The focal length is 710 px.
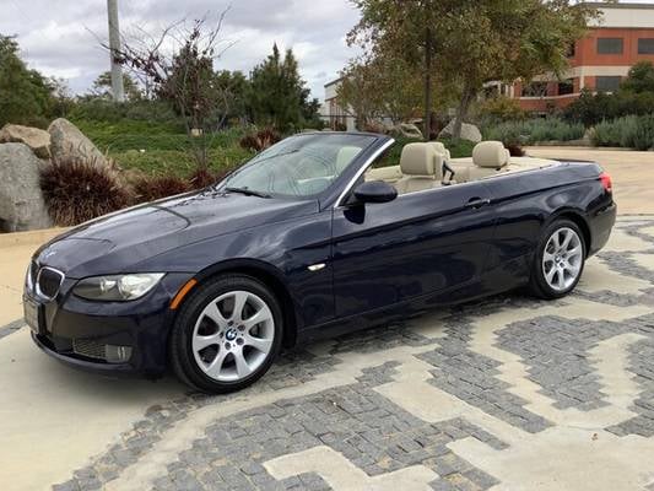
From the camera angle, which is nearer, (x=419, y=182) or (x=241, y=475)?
(x=241, y=475)

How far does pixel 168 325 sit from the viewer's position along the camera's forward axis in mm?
3750

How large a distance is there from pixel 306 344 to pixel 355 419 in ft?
2.57

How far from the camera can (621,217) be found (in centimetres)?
1042

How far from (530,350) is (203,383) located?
2144 millimetres

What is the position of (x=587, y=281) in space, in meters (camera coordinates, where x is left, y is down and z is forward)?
(-2.35, 0.33, 6.41)

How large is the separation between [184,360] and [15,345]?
1.88 metres

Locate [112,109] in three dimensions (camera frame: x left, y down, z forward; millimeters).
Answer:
(7862, -4964, 25803)

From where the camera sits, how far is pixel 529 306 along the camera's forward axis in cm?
566

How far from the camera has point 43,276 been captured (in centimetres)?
406

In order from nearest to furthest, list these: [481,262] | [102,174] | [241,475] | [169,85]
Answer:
[241,475]
[481,262]
[102,174]
[169,85]

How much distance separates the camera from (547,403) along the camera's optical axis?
149 inches

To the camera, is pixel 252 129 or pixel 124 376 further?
pixel 252 129

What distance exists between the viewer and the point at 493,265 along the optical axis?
517 cm

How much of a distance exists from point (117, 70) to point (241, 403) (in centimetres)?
2585

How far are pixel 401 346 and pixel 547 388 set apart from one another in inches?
42.2

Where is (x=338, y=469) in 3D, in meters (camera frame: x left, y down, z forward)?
(-0.05, 0.99, 3.14)

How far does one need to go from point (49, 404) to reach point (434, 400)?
2145 mm

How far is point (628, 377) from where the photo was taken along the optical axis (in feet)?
13.5

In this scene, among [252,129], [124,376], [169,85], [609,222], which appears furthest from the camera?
[252,129]

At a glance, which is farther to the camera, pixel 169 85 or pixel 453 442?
pixel 169 85

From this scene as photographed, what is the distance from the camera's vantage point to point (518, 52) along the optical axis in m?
19.0

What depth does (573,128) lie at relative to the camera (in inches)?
1555
